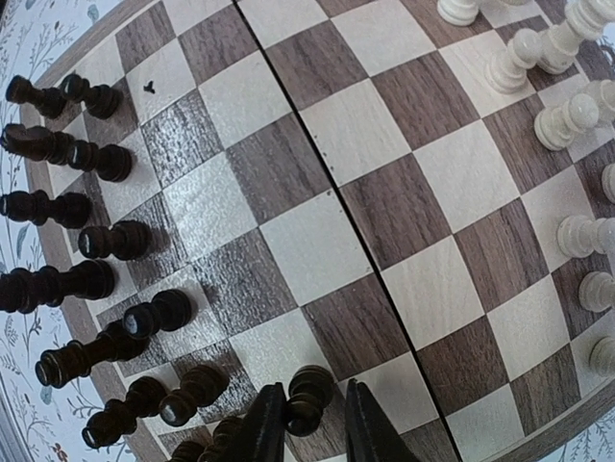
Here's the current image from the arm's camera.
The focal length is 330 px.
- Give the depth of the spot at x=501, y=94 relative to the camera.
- roughly 3.9 inches
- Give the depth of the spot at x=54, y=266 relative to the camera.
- roughly 5.0 inches
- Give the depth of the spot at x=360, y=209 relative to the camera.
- roughly 4.2 inches
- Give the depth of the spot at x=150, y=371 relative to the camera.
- roughly 4.7 inches
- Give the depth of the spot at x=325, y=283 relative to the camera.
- roughly 4.2 inches
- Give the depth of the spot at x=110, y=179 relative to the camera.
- roughly 4.6 inches
